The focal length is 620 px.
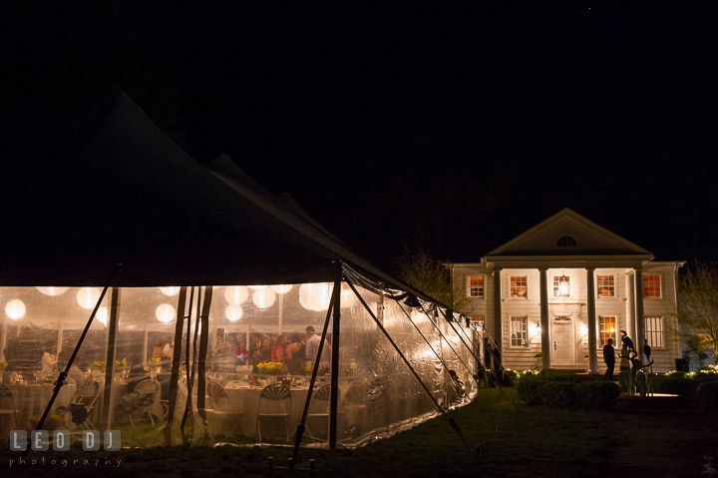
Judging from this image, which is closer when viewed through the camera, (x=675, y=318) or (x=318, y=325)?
(x=318, y=325)

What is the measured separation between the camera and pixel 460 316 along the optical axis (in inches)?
545

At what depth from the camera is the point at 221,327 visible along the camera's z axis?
7699 mm

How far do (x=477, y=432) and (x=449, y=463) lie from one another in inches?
103

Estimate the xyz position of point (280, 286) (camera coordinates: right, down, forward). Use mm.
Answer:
(-964, 589, 7688)

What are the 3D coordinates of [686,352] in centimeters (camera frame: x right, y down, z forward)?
(1320, 458, 2517)

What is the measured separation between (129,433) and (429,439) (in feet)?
12.6

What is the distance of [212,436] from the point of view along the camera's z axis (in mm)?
7473

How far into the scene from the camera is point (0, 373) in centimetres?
732

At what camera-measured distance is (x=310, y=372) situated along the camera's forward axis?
24.4 feet

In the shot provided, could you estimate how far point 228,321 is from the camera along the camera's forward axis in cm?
771

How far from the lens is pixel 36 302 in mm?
7648

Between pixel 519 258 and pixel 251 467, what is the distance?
64.0ft

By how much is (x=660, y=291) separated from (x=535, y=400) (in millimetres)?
15532

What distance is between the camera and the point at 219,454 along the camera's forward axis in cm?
678

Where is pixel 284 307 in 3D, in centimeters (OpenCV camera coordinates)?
(-91, 85, 768)

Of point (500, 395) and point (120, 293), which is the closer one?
point (120, 293)

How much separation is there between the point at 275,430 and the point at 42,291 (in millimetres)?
3337

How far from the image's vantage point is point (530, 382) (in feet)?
42.9

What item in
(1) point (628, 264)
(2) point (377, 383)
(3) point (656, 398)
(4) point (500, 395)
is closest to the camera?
(2) point (377, 383)

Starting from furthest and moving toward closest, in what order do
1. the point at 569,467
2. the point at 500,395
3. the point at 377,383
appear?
1. the point at 500,395
2. the point at 377,383
3. the point at 569,467

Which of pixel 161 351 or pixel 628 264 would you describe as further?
pixel 628 264

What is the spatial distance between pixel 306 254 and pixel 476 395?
31.8ft
